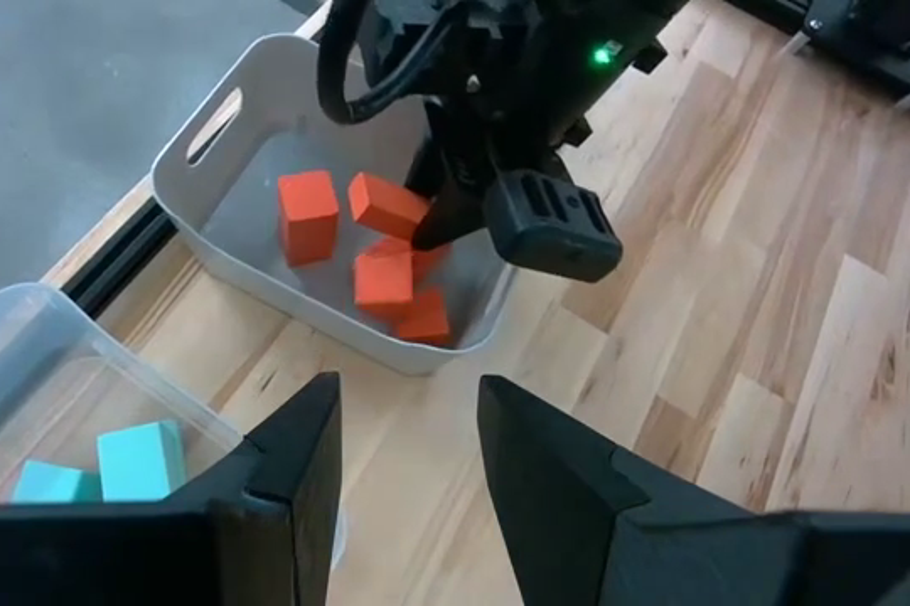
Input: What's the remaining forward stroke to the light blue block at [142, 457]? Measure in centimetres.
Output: 12.0 centimetres.
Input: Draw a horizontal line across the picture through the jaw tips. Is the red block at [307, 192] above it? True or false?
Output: True.
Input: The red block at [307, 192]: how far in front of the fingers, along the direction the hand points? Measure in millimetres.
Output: 211 millimetres.
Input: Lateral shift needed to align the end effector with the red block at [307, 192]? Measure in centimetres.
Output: 4.9 centimetres to the left.
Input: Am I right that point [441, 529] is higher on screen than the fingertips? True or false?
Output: False.
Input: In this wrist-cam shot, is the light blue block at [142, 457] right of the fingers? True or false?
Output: False.
